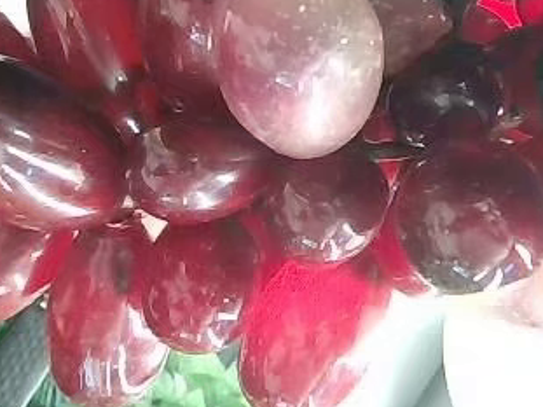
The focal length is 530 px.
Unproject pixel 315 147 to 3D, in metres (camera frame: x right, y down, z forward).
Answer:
(0.007, -0.008, 0.076)

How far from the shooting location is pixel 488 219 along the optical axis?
75 mm

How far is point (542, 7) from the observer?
112mm

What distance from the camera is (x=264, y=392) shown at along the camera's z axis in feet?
0.34

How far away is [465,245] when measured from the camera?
0.08 meters

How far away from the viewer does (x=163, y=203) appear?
8.2cm

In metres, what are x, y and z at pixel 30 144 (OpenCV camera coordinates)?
(-0.033, -0.009, 0.077)

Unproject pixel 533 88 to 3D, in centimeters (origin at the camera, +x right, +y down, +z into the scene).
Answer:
(3.8, -1.7, 7.2)

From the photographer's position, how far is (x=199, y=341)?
0.317 feet

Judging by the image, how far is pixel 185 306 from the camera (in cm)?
9.3

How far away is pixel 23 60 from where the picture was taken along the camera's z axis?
88mm

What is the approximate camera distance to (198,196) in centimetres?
8.2

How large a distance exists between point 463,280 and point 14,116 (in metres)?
0.07
